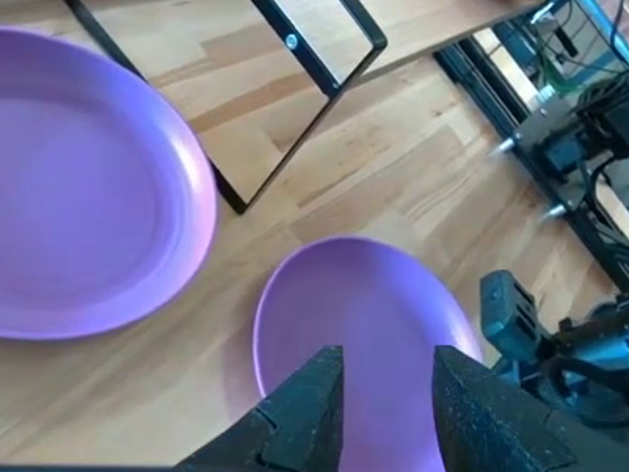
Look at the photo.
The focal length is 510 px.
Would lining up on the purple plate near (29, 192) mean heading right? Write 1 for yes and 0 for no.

0

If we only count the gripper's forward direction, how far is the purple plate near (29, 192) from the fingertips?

approx. 0.198m

